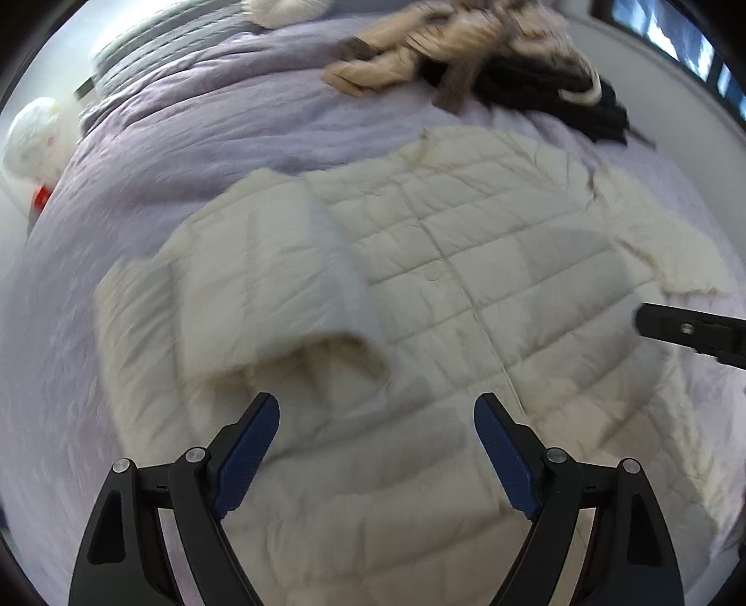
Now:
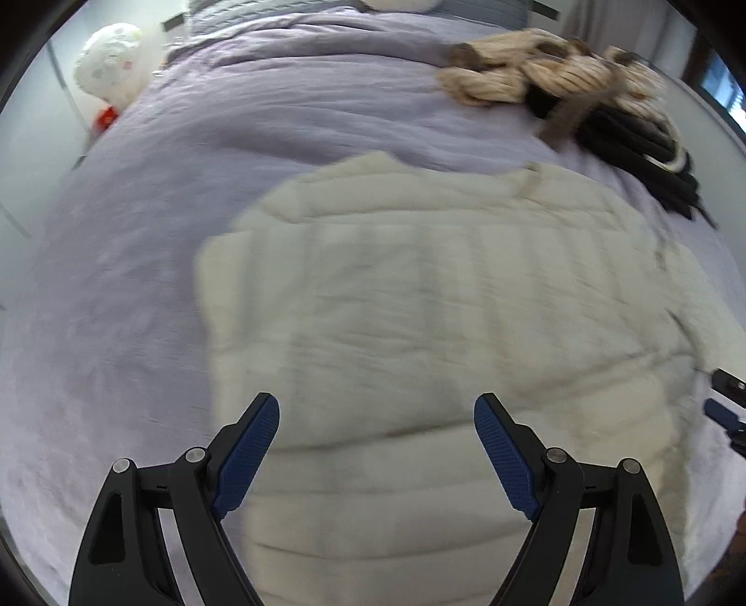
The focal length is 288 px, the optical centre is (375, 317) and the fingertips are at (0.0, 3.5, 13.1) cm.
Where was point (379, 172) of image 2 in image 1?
[256, 191]
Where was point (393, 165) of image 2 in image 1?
[272, 179]
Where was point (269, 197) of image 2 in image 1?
[167, 245]
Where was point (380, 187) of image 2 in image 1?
[260, 204]
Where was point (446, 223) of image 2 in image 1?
[333, 219]
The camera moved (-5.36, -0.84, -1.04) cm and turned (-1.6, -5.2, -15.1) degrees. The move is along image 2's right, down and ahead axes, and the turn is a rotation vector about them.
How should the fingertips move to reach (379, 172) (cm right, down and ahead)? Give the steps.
In image 1: (256, 191)
Lens distortion: too large to triangulate
Depth by eye ≈ 24.0 cm
Right of the camera ≈ 0.3 cm
Down from the camera ≈ -13.3 cm
Offset = (right, down, depth) - fingertips = (0.3, -13.3, 24.0) - (0.0, 3.5, 13.1) = (0.3, -16.8, 10.9) cm
If I closed now, would that point be between the fingertips? no
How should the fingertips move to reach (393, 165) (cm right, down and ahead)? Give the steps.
In image 1: (272, 179)
Lens distortion: too large to triangulate
Depth by eye ≈ 24.4 cm
Right of the camera ≈ 1.6 cm
Down from the camera ≈ -14.4 cm
Offset = (right, down, depth) - fingertips = (1.6, -14.4, 24.4) - (0.0, 3.5, 13.1) = (1.6, -17.9, 11.3) cm
If I closed now, would that point be between the fingertips? no
